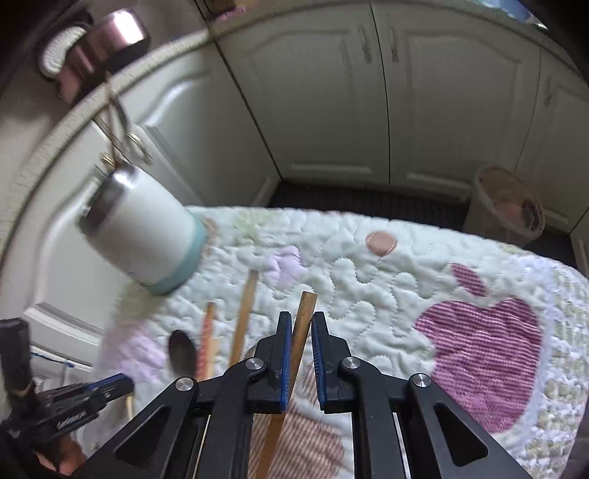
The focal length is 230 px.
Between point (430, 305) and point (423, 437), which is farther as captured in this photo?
point (430, 305)

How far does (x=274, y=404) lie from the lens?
0.197 ft

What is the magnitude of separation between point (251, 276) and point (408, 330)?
0.14 metres

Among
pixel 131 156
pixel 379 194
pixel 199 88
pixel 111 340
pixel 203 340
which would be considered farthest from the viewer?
pixel 379 194

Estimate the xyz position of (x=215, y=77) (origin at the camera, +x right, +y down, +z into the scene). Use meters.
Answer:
(-0.240, -0.545, 0.475)

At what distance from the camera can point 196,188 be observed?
559mm

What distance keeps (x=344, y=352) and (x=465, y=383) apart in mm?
112

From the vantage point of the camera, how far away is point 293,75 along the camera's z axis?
0.49m

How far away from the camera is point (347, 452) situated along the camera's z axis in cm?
11.2

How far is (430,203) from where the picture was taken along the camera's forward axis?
0.74m

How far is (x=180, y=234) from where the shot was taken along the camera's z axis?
0.20 meters

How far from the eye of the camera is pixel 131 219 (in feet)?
0.51

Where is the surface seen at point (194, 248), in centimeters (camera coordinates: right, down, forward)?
(-10.8, -1.4, 22.2)

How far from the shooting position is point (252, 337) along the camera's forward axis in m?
0.17

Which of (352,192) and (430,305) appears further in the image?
(352,192)

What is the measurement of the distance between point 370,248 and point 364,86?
22.27 inches

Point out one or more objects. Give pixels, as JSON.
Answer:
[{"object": "darker brown chopstick", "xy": [304, 321]}]

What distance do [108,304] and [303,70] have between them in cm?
77.3
